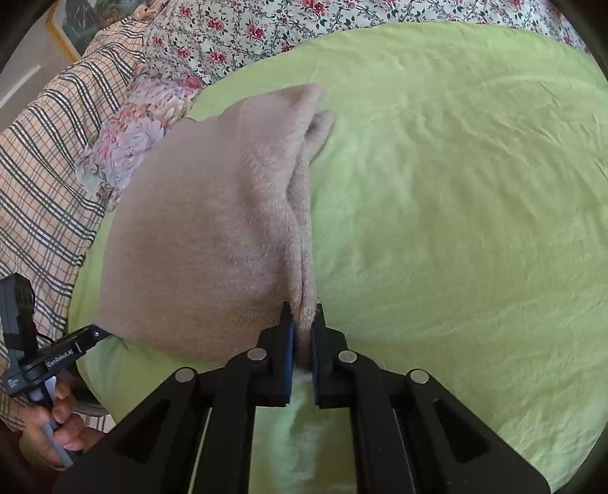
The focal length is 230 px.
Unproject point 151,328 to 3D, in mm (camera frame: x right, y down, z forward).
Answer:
(-104, 54, 132)

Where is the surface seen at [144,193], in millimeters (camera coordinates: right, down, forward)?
(-154, -56, 187)

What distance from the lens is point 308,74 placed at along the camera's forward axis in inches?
12.15

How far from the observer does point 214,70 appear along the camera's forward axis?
0.458m

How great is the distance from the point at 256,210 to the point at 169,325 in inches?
3.59

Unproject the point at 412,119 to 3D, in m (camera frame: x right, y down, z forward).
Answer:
(0.112, -0.133, 0.190)

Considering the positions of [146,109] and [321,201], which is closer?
[321,201]

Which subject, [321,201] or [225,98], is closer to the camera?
[321,201]

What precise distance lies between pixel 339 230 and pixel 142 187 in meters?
0.200

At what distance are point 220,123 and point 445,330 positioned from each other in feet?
0.895

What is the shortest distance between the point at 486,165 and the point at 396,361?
142 millimetres

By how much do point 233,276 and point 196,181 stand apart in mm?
91

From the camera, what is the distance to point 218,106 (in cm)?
40.7

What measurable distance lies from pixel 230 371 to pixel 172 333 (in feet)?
0.265

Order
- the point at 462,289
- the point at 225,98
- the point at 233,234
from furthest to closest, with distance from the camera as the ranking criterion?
the point at 225,98
the point at 233,234
the point at 462,289

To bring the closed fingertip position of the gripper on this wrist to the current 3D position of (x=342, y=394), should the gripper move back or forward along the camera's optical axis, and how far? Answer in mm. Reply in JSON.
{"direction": "back", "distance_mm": 65}

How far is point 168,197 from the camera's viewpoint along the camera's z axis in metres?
0.166

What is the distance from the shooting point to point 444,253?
10.8 centimetres

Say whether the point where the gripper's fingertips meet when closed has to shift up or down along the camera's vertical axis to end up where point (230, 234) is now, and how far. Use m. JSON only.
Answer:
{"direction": "up", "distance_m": 0.046}

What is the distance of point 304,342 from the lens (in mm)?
97

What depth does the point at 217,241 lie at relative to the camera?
0.133m

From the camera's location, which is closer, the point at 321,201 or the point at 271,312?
the point at 271,312

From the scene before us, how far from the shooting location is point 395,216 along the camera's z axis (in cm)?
13.9

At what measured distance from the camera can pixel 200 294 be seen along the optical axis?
0.125 metres

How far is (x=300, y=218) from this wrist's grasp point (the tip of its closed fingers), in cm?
5.6

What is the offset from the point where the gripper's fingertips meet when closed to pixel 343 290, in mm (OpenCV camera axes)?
(23, -15, 1)

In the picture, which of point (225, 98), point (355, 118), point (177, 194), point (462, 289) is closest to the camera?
point (462, 289)
